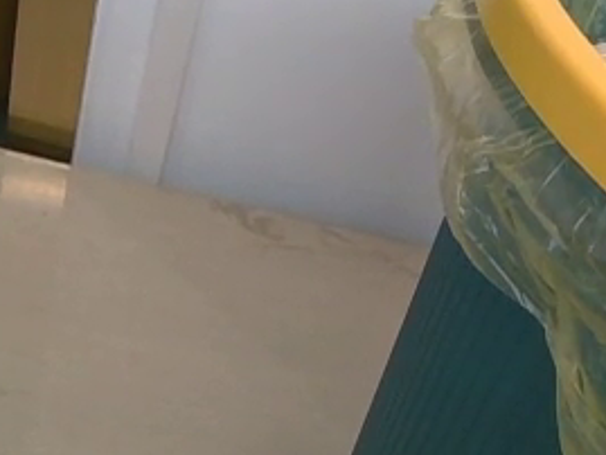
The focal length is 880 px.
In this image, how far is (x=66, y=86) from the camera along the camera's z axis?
594mm

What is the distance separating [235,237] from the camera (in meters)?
0.588

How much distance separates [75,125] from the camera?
2.008 feet

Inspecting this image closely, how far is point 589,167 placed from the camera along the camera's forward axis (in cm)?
16.4

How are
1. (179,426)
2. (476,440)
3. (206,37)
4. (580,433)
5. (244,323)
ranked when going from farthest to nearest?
(206,37)
(244,323)
(179,426)
(476,440)
(580,433)

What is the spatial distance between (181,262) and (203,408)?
0.379 ft

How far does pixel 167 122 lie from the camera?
607 millimetres

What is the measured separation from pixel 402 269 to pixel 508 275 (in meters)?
0.428

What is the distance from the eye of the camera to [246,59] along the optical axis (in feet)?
1.907

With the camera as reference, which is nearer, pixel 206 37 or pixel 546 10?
pixel 546 10

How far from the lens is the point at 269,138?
61.6 cm

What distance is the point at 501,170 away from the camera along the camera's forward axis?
182 mm

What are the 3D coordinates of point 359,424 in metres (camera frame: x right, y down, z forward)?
(0.032, 0.111, 0.492)

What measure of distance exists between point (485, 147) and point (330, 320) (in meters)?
0.371

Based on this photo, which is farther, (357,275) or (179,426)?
(357,275)

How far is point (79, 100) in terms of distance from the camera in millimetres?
600

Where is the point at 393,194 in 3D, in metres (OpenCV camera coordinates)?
(0.066, -0.023, 0.639)

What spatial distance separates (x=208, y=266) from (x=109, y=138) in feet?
0.418

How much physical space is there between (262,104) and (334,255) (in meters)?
0.114

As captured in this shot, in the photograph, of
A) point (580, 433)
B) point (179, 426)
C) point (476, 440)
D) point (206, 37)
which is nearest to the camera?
point (580, 433)

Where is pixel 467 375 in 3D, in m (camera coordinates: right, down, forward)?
(0.048, 0.043, 0.252)

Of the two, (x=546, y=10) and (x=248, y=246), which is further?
(x=248, y=246)

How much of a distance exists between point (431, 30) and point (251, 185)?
0.417 m
